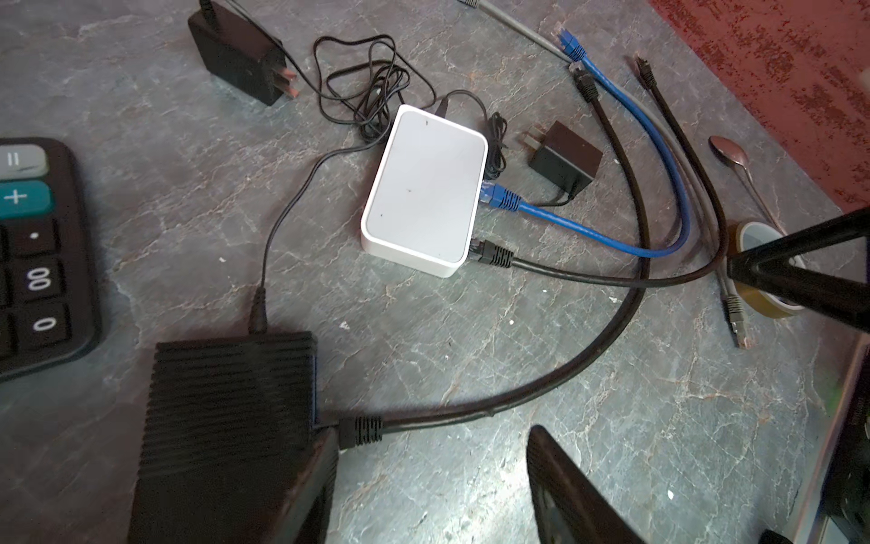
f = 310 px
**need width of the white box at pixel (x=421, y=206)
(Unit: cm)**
Roughly 6.9 centimetres.

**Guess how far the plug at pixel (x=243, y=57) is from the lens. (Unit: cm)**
Roughly 19.4 centimetres.

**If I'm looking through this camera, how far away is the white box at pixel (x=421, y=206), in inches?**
Roughly 7.8 inches.

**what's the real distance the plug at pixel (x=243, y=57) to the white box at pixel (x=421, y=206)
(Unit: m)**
Roughly 0.143 metres.

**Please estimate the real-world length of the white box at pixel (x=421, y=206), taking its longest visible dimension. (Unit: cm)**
Roughly 10.6 centimetres.

